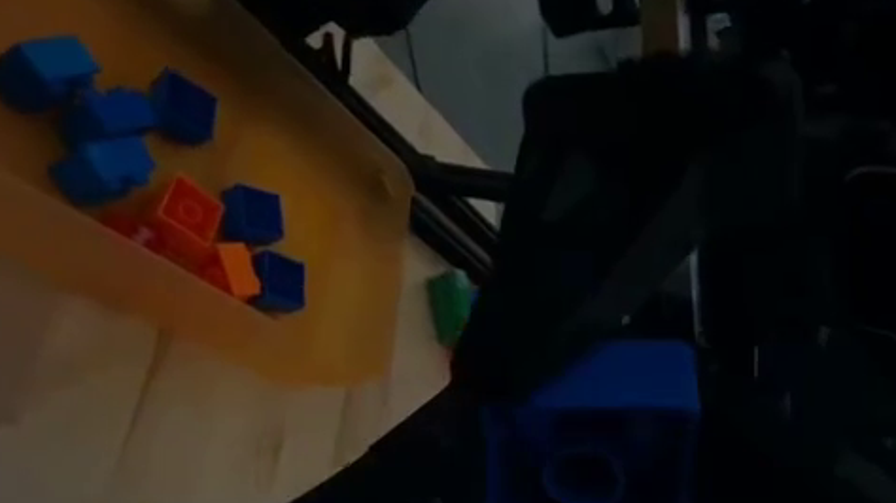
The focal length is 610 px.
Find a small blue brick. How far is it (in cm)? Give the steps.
Position in the image: (42, 72)
Opposite edges: (1, 98), (82, 46)
Apparent size = √((82 - 1)² + (98 - 46)²) = 96 px
Actual size ≈ 4.4 cm
Distance from the camera = focal length · actual size / apparent size = 610 · 4.4 / 96 = 28.0 cm
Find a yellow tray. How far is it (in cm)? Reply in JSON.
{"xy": [293, 148], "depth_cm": 45.4}
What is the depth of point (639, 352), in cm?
10.3
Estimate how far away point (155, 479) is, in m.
0.31
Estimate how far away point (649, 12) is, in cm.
13.0
